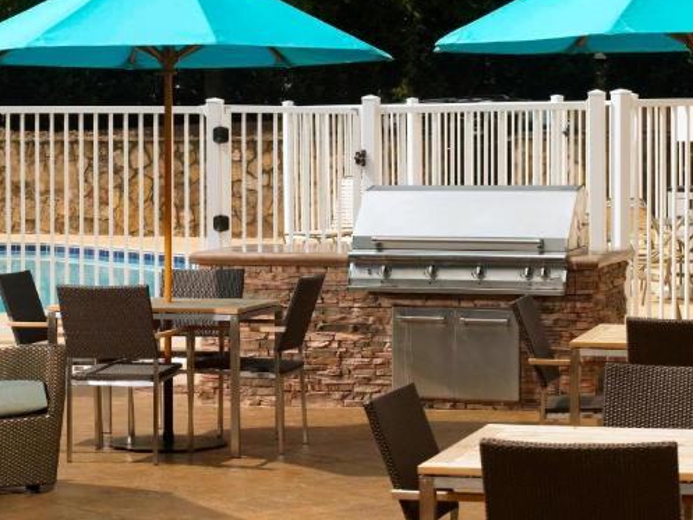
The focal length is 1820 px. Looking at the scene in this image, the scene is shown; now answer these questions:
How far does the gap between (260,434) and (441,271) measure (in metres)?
1.56

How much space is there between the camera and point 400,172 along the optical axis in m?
12.7

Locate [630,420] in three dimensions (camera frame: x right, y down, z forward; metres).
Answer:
(0.96, 0.54, 6.31)

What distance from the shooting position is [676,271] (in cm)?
1253

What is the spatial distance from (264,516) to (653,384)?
2439mm

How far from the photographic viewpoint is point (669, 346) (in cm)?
768

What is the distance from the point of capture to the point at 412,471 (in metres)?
5.38

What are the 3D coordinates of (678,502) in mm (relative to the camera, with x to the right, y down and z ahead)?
(797, 584, 4495)

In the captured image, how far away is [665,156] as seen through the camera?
43.1 ft

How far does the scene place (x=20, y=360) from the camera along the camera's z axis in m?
8.91

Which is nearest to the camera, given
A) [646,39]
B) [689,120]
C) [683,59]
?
[646,39]

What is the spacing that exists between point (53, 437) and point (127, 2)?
2.46 meters

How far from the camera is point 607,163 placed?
40.4 feet

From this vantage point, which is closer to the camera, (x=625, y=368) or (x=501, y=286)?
(x=625, y=368)

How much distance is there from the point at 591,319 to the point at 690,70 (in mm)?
16112

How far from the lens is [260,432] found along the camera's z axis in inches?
419

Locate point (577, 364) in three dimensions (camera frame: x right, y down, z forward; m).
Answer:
(1.01, 0.46, 8.14)

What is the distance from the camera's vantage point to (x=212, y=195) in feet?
40.9

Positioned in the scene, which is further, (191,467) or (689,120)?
(689,120)

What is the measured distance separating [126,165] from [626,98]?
3.52 meters

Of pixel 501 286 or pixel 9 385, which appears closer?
pixel 9 385

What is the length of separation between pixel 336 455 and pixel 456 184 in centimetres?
254

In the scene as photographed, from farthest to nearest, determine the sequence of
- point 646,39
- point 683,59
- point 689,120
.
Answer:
point 683,59
point 689,120
point 646,39
